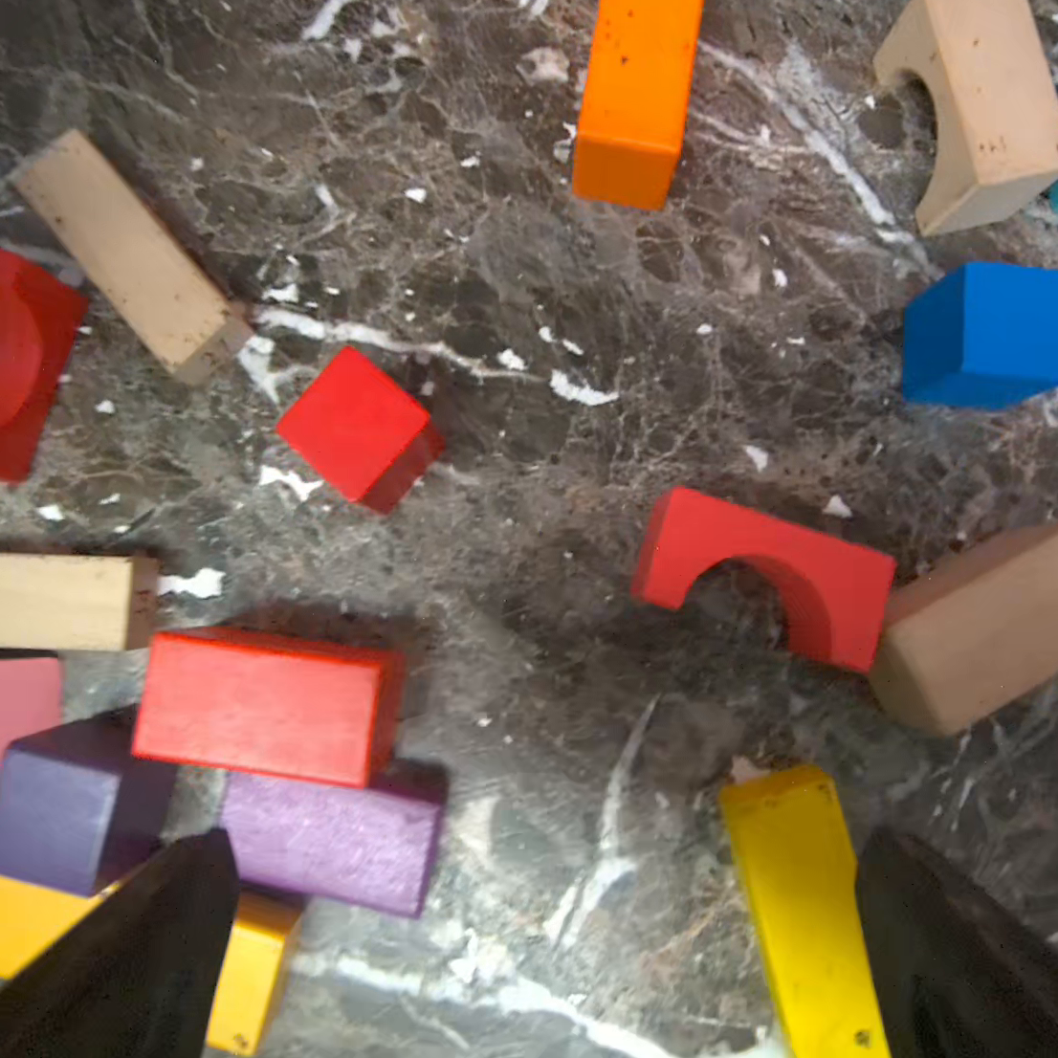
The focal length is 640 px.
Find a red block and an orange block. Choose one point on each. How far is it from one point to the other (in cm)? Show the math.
Red block: at (256, 701), depth ≈ 16.2 cm
Orange block: at (646, 36), depth ≈ 18.2 cm
Offset in the image plane ≈ 19.7 cm
Depth offset = 18.2 − 16.2 = 2.0 cm
Straight-line distance = √(offset in the image plane² + depth offset²) = √(19.7² + 2.0²) = 19.8 cm
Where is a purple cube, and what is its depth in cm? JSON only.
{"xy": [78, 805], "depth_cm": 15.8}
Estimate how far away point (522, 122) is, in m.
0.210
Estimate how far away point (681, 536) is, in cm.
16.7
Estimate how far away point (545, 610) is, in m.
0.194
